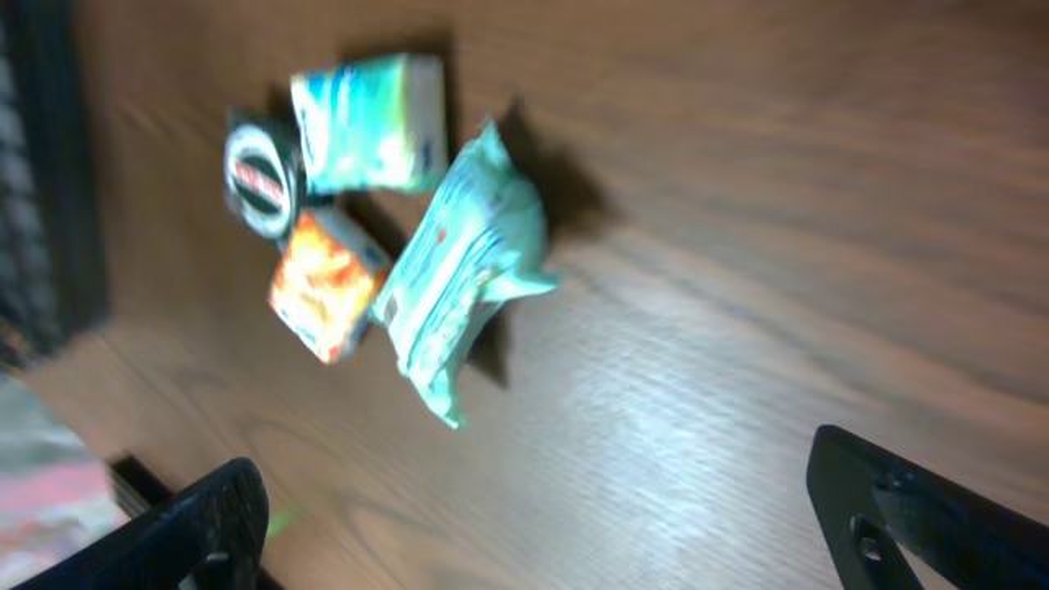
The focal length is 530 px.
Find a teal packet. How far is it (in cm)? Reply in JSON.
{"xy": [467, 264], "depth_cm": 20.6}
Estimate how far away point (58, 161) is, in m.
0.425
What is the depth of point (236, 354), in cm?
40.2
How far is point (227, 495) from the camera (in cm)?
8.3
